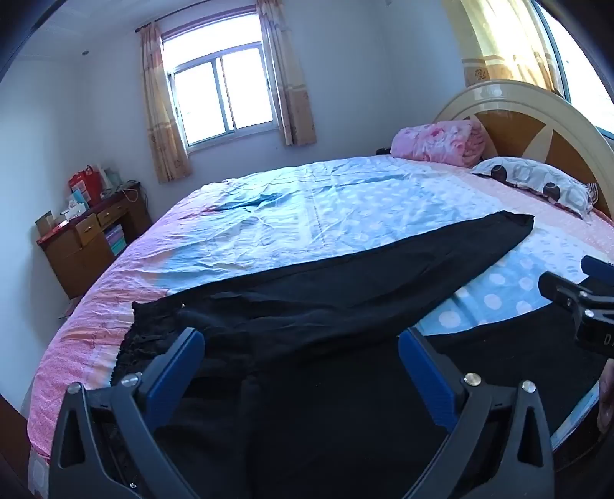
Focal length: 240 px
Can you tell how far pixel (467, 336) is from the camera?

The depth is 208 mm.

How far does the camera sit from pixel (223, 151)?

Approximately 2044 mm.

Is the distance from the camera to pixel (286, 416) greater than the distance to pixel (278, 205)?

No

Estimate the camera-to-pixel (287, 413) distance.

About 184 mm from the camera.

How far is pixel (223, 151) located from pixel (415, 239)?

The distance is about 2164 mm.

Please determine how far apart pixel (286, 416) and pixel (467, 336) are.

Somewhere around 214 mm.

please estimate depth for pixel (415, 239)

The camera is 415 mm from pixel (415, 239).

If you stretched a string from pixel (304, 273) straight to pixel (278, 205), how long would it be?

387 mm

